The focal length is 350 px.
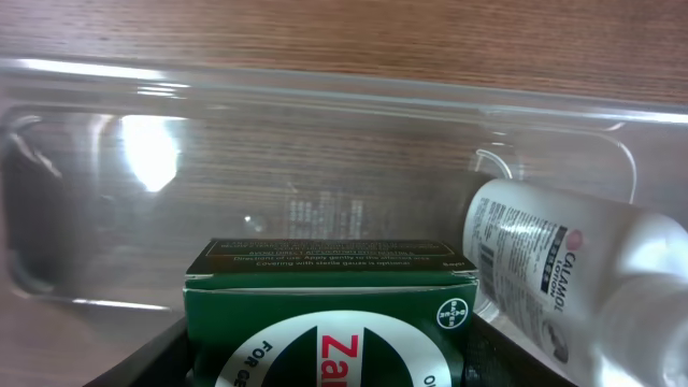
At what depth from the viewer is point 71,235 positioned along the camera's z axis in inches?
7.83

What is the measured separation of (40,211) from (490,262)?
0.244 m

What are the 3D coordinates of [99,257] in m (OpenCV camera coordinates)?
(-0.140, 0.038, 0.201)

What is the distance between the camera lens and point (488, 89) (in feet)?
0.605

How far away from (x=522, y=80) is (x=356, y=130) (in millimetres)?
92

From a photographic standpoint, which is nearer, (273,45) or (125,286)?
(273,45)

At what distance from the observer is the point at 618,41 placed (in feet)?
0.591

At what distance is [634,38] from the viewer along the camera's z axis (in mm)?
180

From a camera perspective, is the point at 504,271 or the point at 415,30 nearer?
the point at 504,271

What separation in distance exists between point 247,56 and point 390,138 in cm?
8.7

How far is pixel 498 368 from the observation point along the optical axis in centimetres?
6.6

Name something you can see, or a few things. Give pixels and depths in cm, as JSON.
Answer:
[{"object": "white bottle", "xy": [554, 270], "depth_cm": 11.7}]

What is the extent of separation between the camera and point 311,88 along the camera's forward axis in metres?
0.185

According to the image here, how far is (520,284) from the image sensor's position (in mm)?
135

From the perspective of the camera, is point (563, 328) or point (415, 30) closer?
point (563, 328)

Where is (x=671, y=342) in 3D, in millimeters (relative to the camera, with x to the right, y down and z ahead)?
(76, 35, 80)

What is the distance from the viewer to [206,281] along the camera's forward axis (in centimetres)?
7.1

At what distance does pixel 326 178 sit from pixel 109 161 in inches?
4.77
